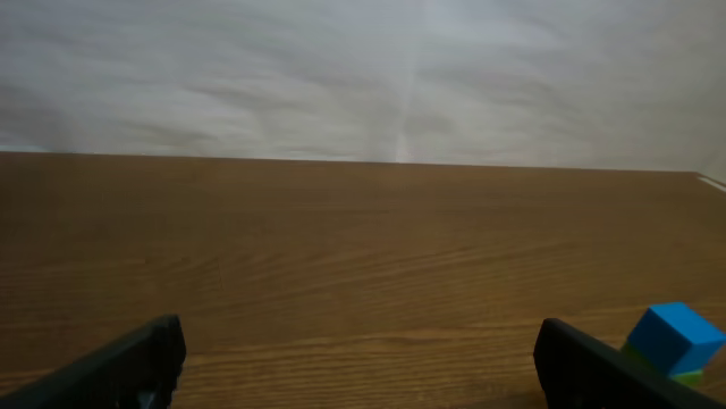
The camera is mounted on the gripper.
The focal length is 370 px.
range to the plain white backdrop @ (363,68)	23.2 in
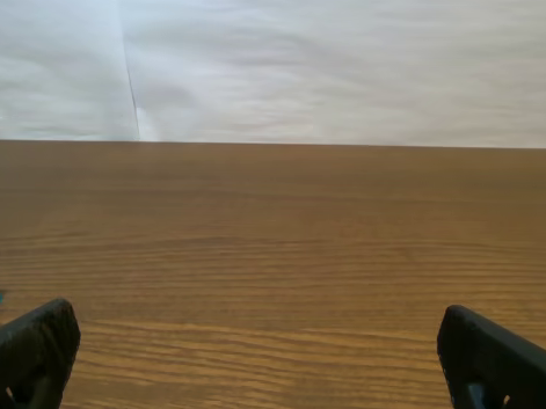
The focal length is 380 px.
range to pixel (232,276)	14.4 in
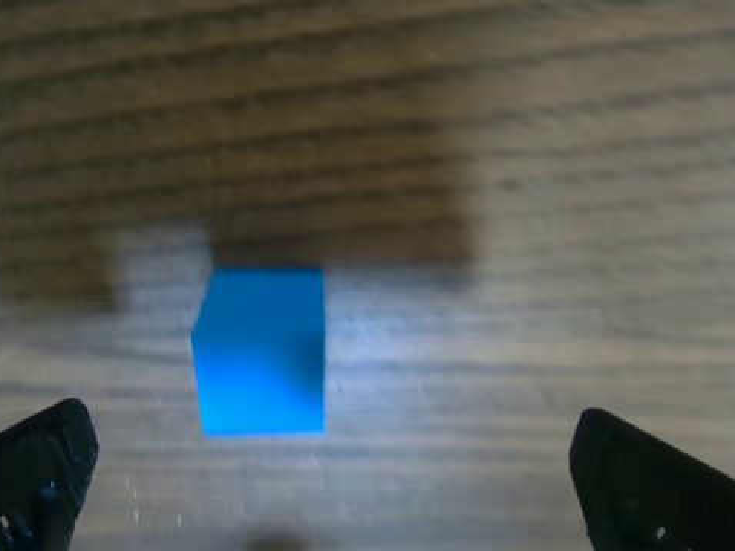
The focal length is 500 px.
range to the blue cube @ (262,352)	3.9 in
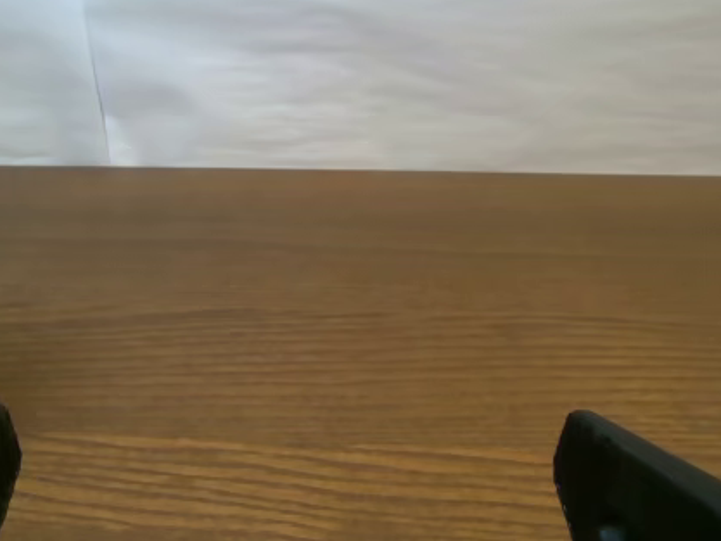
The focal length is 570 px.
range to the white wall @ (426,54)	22.5 in
